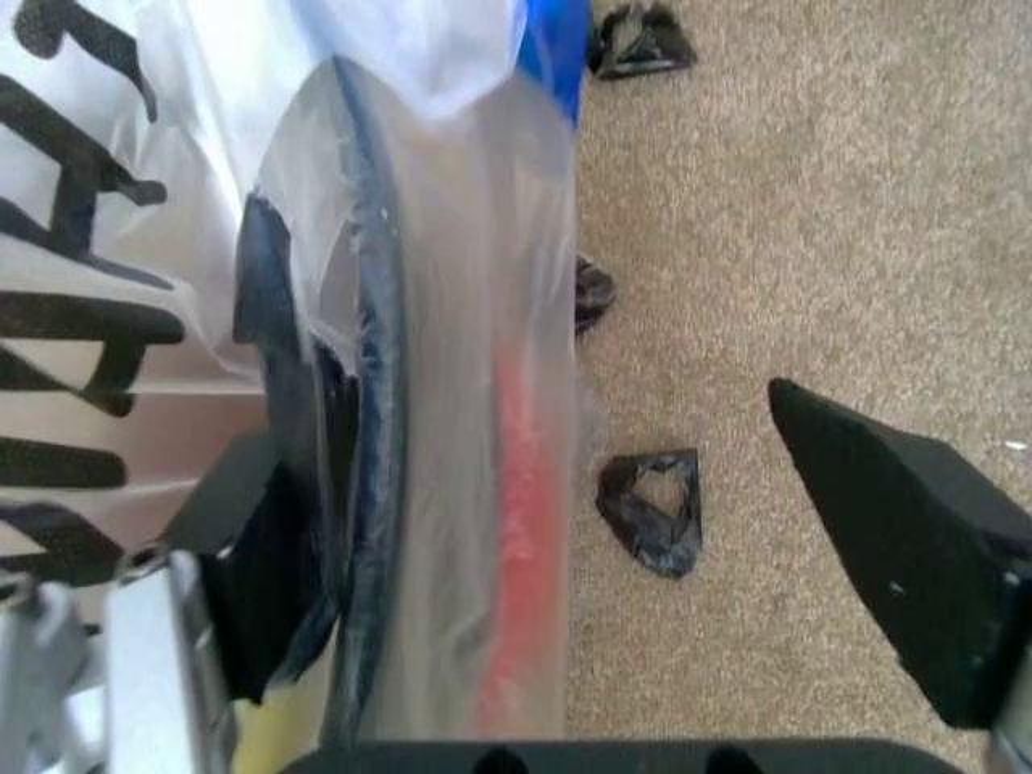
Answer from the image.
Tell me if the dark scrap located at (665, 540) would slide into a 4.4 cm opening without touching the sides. no
